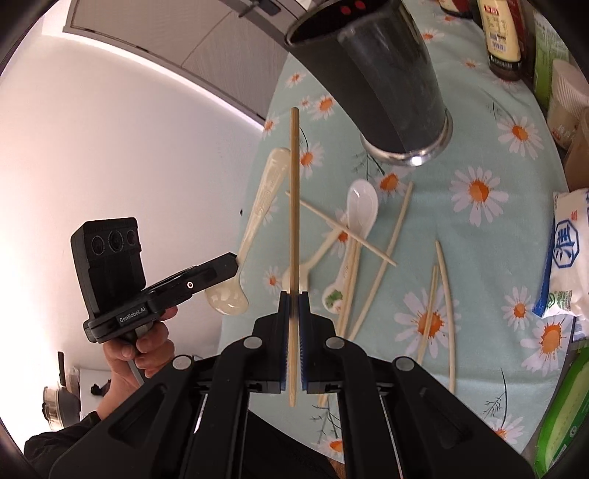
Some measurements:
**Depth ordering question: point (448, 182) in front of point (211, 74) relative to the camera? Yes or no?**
Yes.

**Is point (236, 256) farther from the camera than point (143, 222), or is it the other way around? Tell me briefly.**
Farther: point (143, 222)

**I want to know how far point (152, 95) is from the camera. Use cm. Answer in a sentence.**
The camera is 102.5 centimeters from point (152, 95).

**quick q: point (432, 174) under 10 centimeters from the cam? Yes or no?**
No.

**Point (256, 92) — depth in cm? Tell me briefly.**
Close to 129.5 centimeters.

